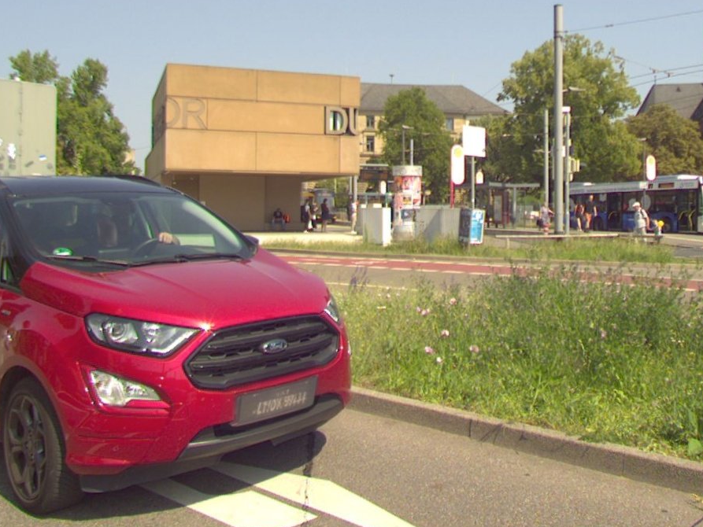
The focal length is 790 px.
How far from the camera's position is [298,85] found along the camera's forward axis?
37.1m

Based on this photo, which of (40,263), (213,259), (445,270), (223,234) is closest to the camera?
(40,263)

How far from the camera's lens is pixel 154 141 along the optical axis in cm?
4365

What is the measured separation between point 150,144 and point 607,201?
1047 inches

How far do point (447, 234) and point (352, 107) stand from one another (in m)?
17.3

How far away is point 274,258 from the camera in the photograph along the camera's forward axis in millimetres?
4744

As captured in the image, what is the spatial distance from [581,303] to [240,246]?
3.76m

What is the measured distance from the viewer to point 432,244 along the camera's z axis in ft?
72.1

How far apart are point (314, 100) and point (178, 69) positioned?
20.9 ft

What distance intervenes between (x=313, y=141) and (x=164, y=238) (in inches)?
1274

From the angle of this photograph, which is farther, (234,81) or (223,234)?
(234,81)

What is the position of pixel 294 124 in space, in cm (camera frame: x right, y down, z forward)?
(-272, -641, 3709)

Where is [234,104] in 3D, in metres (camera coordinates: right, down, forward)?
(-5.39, -7.17, 36.27)

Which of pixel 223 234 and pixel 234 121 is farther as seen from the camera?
pixel 234 121

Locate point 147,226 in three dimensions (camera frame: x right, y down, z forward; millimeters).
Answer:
(-1507, -275, 5957)

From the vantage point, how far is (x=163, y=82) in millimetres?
36456

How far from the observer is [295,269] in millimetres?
4514

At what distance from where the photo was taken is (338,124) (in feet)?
125

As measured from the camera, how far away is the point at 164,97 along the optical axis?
36.4 m

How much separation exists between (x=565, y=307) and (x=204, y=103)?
102 ft

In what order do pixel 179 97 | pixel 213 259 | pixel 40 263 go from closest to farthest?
pixel 40 263 → pixel 213 259 → pixel 179 97

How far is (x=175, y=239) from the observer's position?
5353 mm

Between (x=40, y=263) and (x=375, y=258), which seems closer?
(x=40, y=263)
